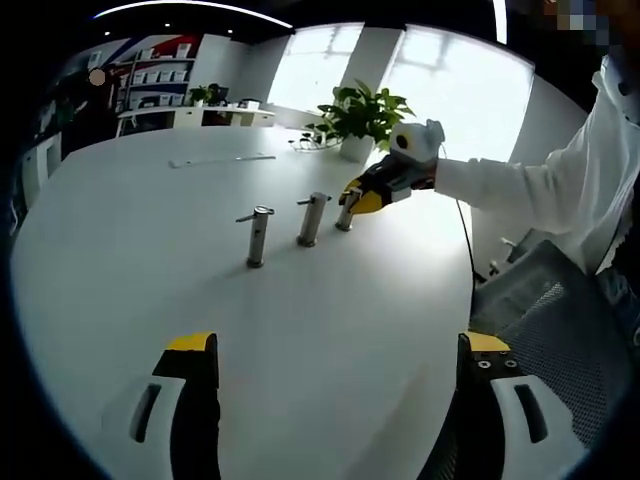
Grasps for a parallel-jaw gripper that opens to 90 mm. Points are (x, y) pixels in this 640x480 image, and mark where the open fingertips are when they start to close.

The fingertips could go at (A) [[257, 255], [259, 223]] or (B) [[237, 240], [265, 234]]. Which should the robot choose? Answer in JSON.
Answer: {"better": "A", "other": "too_narrow"}

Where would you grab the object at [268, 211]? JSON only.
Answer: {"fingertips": [[230, 227], [284, 248]]}

